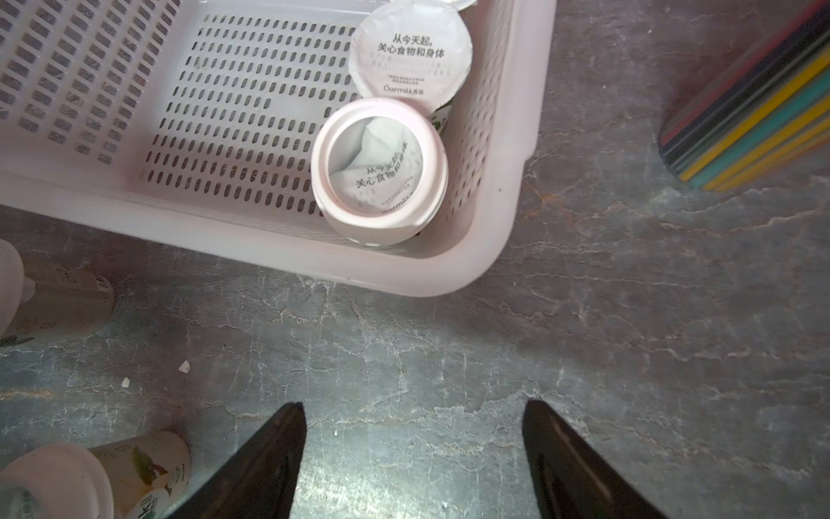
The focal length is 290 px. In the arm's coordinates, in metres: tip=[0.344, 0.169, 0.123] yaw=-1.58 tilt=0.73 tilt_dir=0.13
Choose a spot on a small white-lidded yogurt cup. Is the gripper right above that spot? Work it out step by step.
Small white-lidded yogurt cup: pixel (384, 225)
Going straight down, the gripper lands at: (430, 376)
Offset right in the image ≈ -0.017 m
Offset up in the image ≈ 0.072 m
Image right, in the arm's axes = (cos(yaw), sin(yaw)) = (cos(-1.58), sin(-1.58)) = (-0.009, -1.000)
Image up, in the arm's axes = (-sin(yaw), cos(yaw)) = (1.000, -0.009)
Move = offset right × image right + offset up × image up = -0.017 × (-0.009, -1.000) + 0.072 × (1.000, -0.009) = (0.072, 0.016) m
Goal = tip + move = (0.344, 0.169) + (0.072, 0.016) = (0.416, 0.185) m
Distance to move = √(0.072² + 0.016²) = 0.074 m
Lined up (within 0.02 m)? 0.074 ≥ 0.02, so no
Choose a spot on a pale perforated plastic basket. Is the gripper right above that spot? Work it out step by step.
Pale perforated plastic basket: pixel (168, 103)
Going straight down, the gripper lands at: (430, 376)
Offset right in the image ≈ -0.240 m
Offset up in the image ≈ 0.218 m
Image right, in the arm's axes = (cos(yaw), sin(yaw)) = (cos(-1.58), sin(-1.58)) = (-0.009, -1.000)
Image up, in the arm's axes = (-sin(yaw), cos(yaw)) = (1.000, -0.009)
Move = offset right × image right + offset up × image up = -0.240 × (-0.009, -1.000) + 0.218 × (1.000, -0.009) = (0.220, 0.238) m
Goal = tip + move = (0.344, 0.169) + (0.220, 0.238) = (0.564, 0.407) m
Distance to move = √(0.220² + 0.238²) = 0.324 m
Lined up (within 0.02 m)? 0.324 ≥ 0.02, so no
